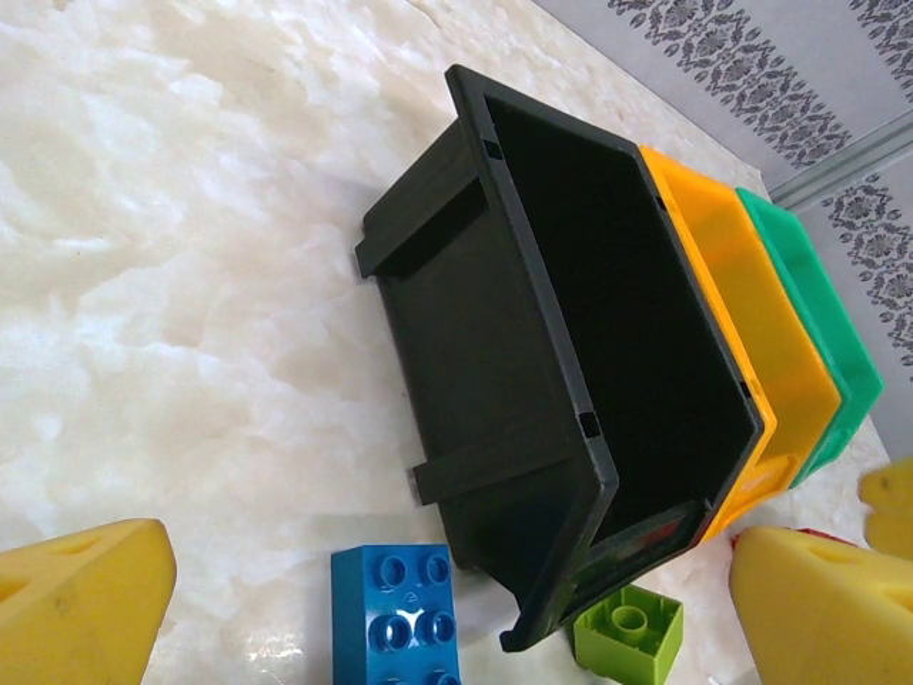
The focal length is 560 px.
gripper move toward the blue brick at (x=394, y=627):
1.6 centimeters to the left, 6.7 centimeters down, 3.7 centimeters forward
gripper move toward the lime green single-stud brick at (x=629, y=635):
6.6 centimeters to the right, 11.4 centimeters down, 6.9 centimeters forward
the black bin at (x=588, y=417) left or right of hand:
right
